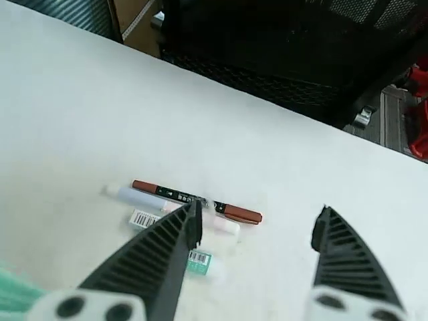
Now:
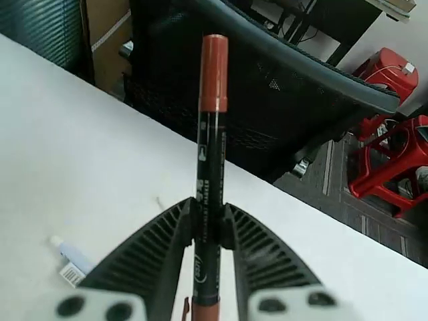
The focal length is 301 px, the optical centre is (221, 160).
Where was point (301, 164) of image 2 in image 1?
[363, 113]
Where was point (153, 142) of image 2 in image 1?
[201, 97]
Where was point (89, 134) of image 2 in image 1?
[136, 96]
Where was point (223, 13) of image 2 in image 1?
out of view
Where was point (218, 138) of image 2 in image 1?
moved
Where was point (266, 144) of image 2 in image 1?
[320, 96]
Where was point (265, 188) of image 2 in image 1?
[331, 135]
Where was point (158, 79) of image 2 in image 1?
[196, 42]
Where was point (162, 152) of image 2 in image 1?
[212, 106]
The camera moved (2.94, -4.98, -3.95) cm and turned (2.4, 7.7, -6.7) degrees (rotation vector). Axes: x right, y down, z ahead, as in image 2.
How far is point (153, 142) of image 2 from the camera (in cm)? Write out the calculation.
Match in image 1: (201, 97)
Lens distortion: small
Without the rotation = (201, 97) rotated by (-2.4, -7.7, 6.7) degrees = (167, 105)
Shift in y = 105 − 142 = -37 px
Pixels from centre = 105 − 160 = -55 px
Depth = (focal length × move down − pixels from centre × move ahead) / shift = (301 × (-4.98) − (-55) × (-3.95)) / (-37) = (-1498.98 − 217.25) / (-37) = -1716.23 / (-37) = 46.4 cm
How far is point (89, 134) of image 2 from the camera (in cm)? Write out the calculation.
Match in image 1: (136, 96)
Lens distortion: small
Without the rotation = (136, 96) rotated by (-2.4, -7.7, 6.7) degrees = (99, 94)
Shift in y = 94 − 134 = -40 px
Pixels from centre = 94 − 160 = -66 px
Depth = (focal length × move down − pixels from centre × move ahead) / shift = (301 × (-4.98) − (-66) × (-3.95)) / (-40) = (-1498.98 − 260.7) / (-40) = -1759.68 / (-40) = 44.0 cm
